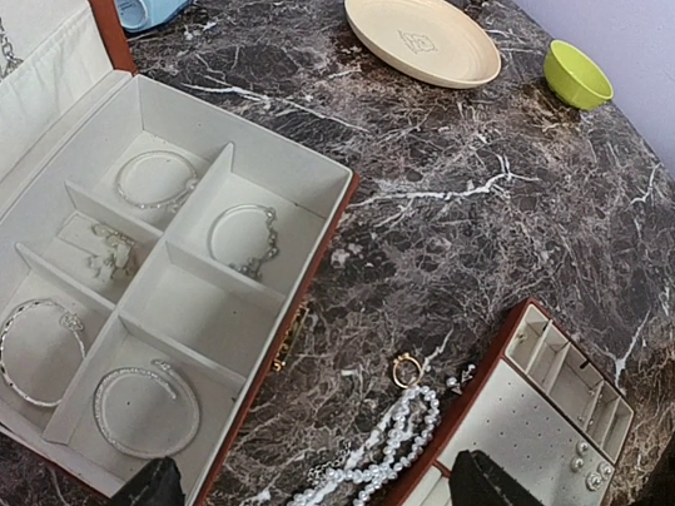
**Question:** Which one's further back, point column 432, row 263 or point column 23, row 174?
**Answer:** point column 432, row 263

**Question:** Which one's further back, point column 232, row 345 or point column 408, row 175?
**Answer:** point column 408, row 175

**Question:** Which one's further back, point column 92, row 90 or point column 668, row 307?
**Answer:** point column 668, row 307

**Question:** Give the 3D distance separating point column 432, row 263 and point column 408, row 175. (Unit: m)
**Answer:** 0.083

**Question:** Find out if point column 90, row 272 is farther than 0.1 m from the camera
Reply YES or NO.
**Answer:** YES

